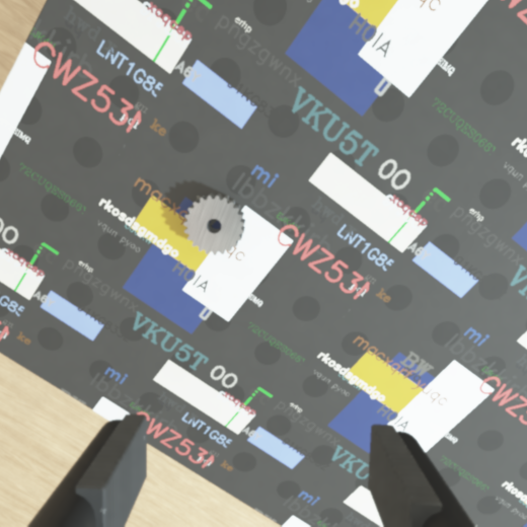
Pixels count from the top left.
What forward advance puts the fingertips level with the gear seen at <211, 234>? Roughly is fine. 15 cm
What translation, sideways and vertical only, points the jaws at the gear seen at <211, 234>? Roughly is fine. 4 cm to the left; 6 cm up
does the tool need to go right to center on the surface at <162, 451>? no
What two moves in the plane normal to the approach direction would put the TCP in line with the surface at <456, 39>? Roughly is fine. 13 cm to the right; 19 cm up
